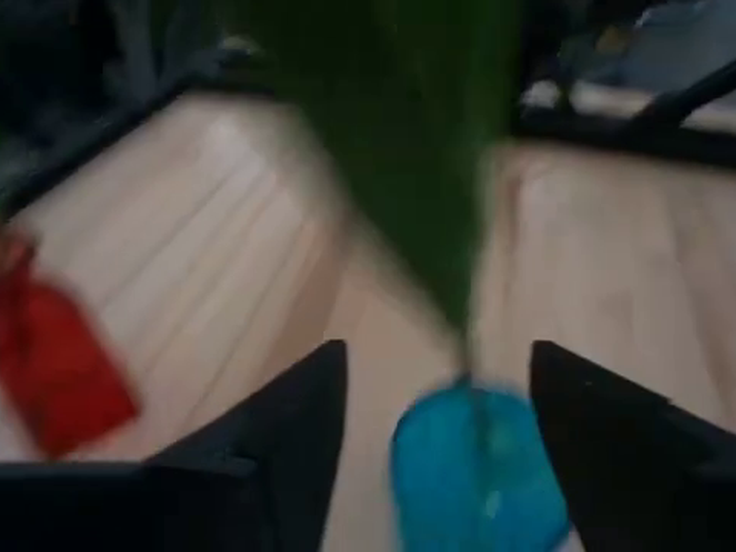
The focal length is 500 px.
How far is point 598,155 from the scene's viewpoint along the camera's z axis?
0.506 meters

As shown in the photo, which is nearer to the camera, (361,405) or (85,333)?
(85,333)

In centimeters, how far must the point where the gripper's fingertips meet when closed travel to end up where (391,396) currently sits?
18.3

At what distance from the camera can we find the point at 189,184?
1.464ft

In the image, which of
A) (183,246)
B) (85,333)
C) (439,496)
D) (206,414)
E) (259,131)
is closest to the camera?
(439,496)

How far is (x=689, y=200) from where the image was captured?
0.447m

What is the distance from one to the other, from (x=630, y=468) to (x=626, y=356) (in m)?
0.276

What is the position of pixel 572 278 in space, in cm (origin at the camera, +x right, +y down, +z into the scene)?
(15.4, 0.2, 36.3)

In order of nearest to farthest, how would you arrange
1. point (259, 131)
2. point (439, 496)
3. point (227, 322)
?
1. point (439, 496)
2. point (227, 322)
3. point (259, 131)

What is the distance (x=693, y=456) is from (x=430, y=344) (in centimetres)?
25.8

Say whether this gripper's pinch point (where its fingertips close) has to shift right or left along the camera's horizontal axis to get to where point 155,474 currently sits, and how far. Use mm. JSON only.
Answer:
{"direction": "left", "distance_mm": 33}

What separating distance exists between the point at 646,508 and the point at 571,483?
2.2cm

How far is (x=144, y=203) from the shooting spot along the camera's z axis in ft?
1.394

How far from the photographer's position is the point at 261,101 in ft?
1.897

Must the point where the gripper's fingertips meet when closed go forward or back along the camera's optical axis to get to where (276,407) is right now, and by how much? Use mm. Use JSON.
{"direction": "back", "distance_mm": 35}

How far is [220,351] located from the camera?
30.9 centimetres

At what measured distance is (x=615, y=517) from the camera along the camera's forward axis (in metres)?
0.071

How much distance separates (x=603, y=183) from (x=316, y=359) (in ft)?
1.482

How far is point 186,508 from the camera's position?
4.2 centimetres

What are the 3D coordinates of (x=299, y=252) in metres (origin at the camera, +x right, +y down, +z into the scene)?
(-0.051, -0.018, 0.380)

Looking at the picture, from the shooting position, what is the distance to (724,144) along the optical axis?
0.496m

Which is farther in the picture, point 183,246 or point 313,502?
point 183,246

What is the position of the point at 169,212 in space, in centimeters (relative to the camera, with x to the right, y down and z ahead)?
(-16.2, -5.2, 41.6)

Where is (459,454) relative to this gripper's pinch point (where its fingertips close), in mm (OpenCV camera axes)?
(16, 45, 69)

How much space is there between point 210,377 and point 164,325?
0.182ft

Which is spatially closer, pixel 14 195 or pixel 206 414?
pixel 206 414

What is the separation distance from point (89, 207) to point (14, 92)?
1949 millimetres
